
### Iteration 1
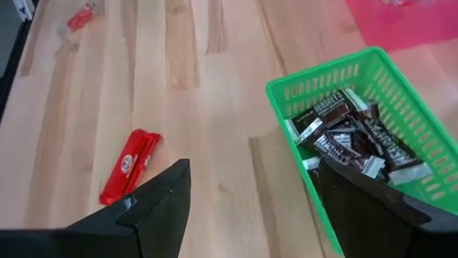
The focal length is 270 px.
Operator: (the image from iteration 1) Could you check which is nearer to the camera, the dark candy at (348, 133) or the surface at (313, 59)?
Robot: dark candy at (348, 133)
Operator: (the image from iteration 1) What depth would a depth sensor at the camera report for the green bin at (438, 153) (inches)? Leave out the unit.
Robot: 8

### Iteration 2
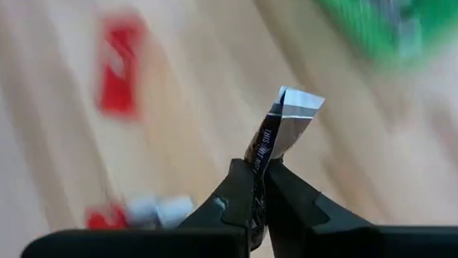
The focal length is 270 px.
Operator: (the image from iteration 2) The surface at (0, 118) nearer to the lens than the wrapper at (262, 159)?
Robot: no
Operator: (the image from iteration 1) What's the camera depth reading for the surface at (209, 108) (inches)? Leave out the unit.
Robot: 12

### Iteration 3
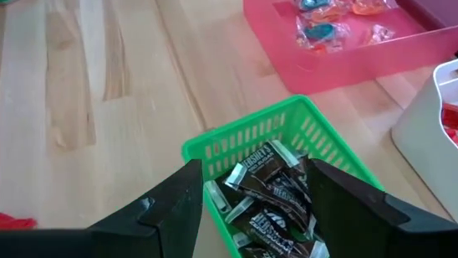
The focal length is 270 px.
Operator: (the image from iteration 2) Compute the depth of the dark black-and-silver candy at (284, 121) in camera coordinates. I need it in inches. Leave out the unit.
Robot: 3
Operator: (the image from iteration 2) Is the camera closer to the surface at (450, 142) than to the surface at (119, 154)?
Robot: yes
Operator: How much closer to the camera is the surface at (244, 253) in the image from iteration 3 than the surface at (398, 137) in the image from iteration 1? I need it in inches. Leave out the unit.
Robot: 2
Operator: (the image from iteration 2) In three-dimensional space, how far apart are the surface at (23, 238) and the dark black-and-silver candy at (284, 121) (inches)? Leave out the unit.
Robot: 11
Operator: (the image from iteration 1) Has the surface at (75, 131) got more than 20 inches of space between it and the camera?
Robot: no
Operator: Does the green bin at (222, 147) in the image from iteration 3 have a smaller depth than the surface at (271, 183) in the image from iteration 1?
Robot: yes
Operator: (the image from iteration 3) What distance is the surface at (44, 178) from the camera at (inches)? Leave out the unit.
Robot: 9
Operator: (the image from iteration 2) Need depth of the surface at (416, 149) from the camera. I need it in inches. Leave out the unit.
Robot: 8
